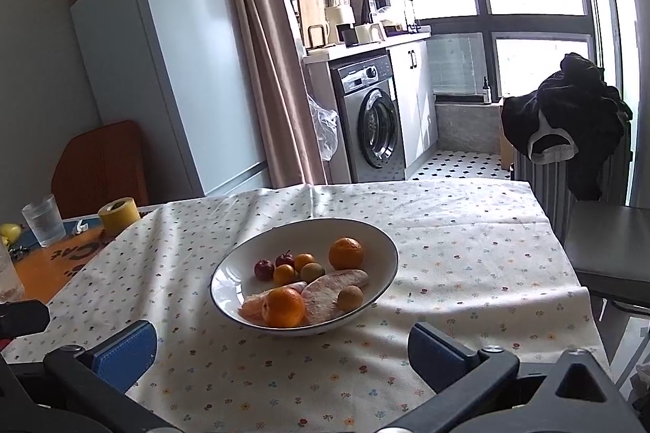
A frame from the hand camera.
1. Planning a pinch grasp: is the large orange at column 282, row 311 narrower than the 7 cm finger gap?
Yep.
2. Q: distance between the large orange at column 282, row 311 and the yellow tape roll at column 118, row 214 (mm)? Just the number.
488
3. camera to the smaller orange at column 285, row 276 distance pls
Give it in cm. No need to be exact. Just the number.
44
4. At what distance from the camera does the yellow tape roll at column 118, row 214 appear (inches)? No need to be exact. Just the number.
28
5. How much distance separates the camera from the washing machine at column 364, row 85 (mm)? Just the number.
1869
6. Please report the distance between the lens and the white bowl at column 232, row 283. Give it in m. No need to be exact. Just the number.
0.45
